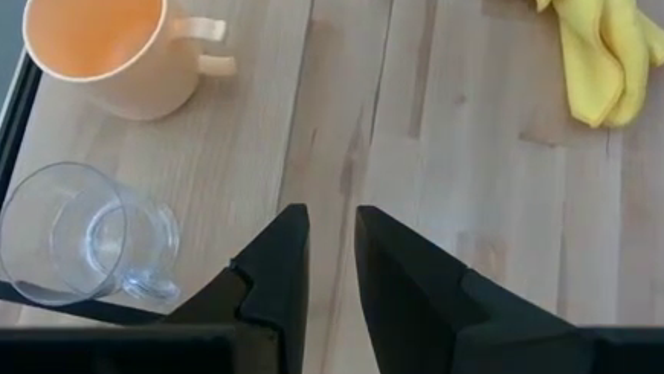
Check: the mug lies to the left of the end effector? Yes or no?
Answer:
yes
In the end effector's frame, where vertically is the cup compared with the gripper's line of pointing? Give it in cm.
Answer:
down 12 centimetres
From the wrist camera view, is the cup on the gripper's left side? Yes or no?
Answer:
yes
Along the approach direction, how far is the mug past the fingertips? Give it in cm.
Answer:
23 centimetres
